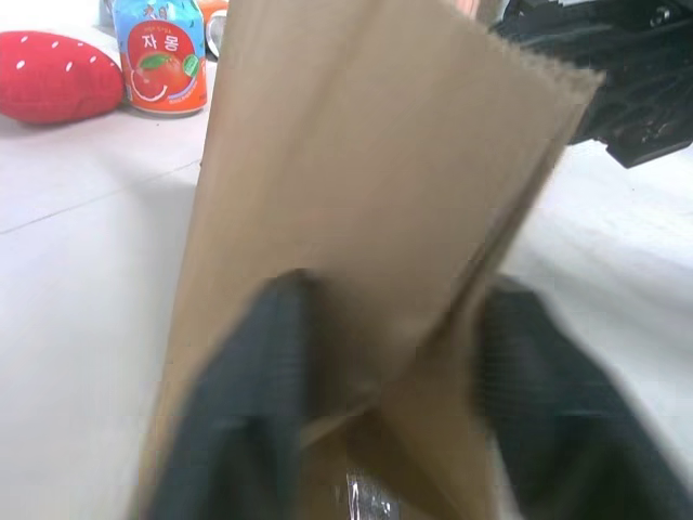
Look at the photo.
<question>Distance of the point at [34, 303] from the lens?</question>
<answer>around 176 millimeters</answer>
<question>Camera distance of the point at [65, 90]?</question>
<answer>around 289 millimeters</answer>
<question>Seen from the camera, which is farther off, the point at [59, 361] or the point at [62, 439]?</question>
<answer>the point at [59, 361]</answer>
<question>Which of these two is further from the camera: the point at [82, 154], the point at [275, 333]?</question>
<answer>the point at [82, 154]</answer>
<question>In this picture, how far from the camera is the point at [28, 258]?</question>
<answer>around 199 millimeters</answer>
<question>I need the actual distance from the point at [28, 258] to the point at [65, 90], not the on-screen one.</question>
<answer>around 152 millimeters</answer>
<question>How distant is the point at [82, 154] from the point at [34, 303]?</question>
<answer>around 152 millimeters</answer>
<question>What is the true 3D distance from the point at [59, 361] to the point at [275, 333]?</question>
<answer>around 132 millimeters</answer>
